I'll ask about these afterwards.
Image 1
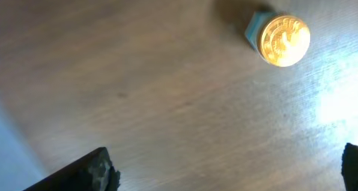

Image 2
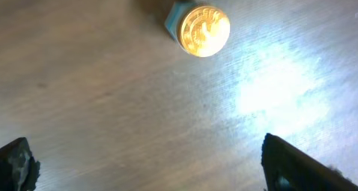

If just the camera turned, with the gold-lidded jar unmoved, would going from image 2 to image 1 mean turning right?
no
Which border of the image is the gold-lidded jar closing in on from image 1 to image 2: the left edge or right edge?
left edge
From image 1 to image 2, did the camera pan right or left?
right
